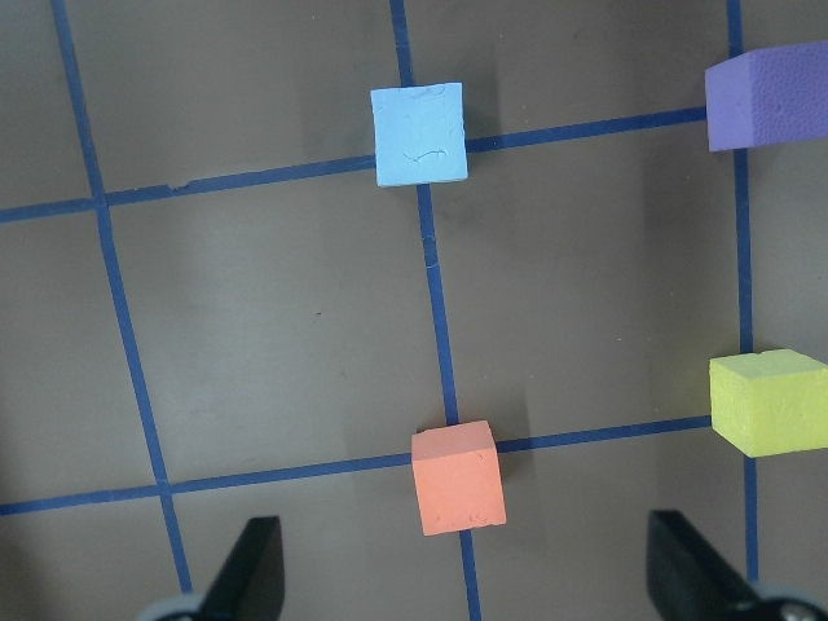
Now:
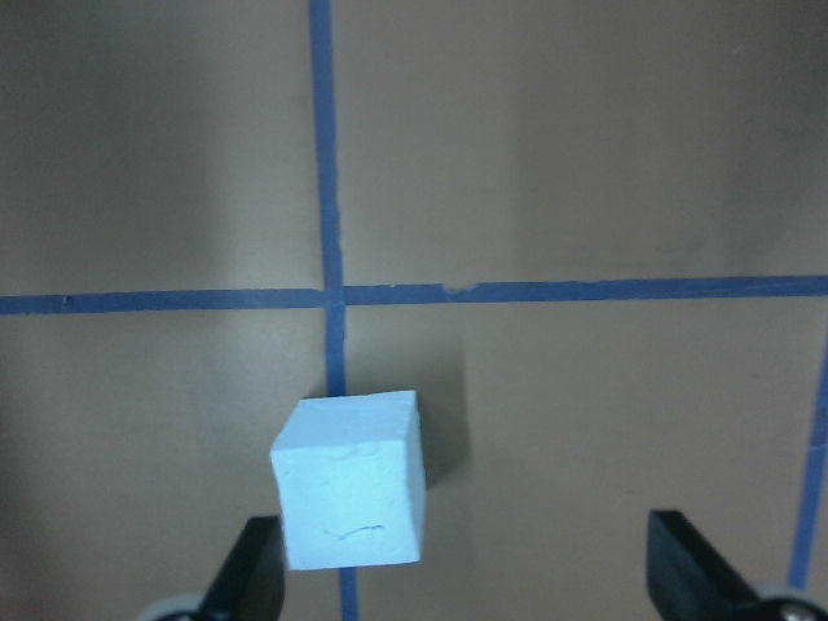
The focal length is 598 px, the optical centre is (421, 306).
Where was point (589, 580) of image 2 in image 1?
[305, 383]
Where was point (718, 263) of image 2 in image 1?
[336, 149]
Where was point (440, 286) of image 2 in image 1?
[166, 185]
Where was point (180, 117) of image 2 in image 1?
out of view
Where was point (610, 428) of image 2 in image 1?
[294, 270]
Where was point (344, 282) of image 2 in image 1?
[104, 190]
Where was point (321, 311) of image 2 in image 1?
[93, 212]
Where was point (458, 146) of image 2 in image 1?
[160, 94]
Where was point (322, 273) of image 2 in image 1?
[89, 185]
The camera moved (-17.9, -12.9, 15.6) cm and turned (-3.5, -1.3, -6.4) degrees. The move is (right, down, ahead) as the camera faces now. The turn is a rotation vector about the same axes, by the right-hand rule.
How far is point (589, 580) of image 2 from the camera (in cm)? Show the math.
In image 1: (305, 383)
Lens distortion: small
Corrected for the turn = (305, 383) rotated by (3.5, 1.3, 6.4) degrees = (314, 333)
Disparity in x = 314 − 589 = -275 px
Pixels from centre = 314 − 421 = -107 px
Depth = (focal length × move right − pixels from centre × move ahead) / disparity = (598 × (-17.9) − (-107) × 15.6) / (-275) = (-10704.2 − (-1669.2)) / (-275) = -9035 / (-275) = 32.9 cm
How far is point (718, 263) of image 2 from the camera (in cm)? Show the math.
In image 1: (336, 149)
Lens distortion: small
Corrected for the turn = (336, 149) rotated by (3.5, 1.3, 6.4) degrees = (369, 102)
Disparity in x = 369 − 718 = -349 px
Pixels from centre = 369 − 421 = -52 px
Depth = (focal length × move right − pixels from centre × move ahead) / disparity = (598 × (-17.9) − (-52) × 15.6) / (-349) = (-10704.2 − (-811.2)) / (-349) = -9893 / (-349) = 28.3 cm
